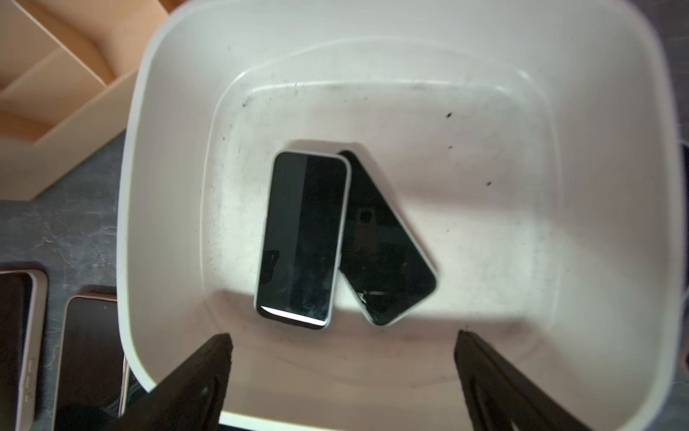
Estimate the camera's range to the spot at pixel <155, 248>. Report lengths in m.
Roughly 0.192 metres.
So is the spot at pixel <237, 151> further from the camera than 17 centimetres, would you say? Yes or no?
yes
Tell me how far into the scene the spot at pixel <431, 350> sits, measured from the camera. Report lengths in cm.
21.6 centimetres from the camera.
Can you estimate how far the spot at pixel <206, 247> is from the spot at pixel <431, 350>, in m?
Around 0.231 metres, point to point.
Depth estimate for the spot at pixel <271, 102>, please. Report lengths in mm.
About 250 millimetres from the camera.
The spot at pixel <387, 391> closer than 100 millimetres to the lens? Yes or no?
no
